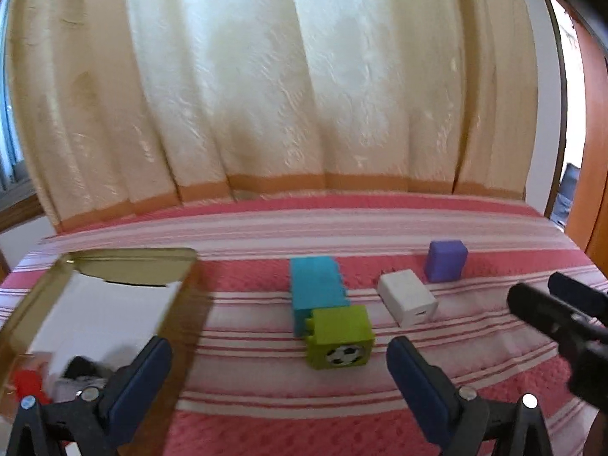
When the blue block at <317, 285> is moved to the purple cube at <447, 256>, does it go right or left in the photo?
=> right
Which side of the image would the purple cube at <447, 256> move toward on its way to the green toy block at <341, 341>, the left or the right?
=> left
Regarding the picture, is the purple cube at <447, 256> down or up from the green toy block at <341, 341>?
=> up
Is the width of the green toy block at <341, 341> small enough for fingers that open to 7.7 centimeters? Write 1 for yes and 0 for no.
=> 1
